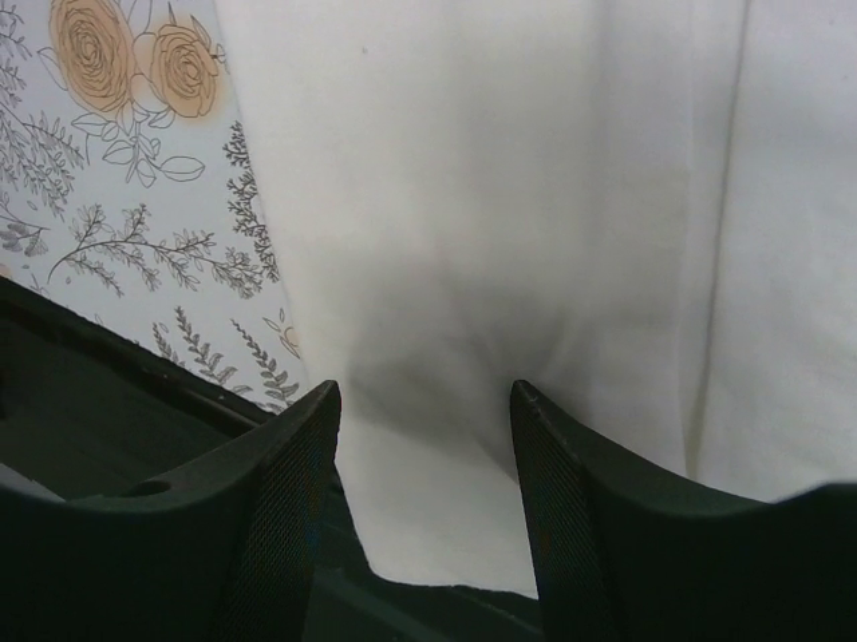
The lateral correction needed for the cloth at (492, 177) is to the right.
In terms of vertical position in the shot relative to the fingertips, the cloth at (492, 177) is further up.
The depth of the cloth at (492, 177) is 131mm.
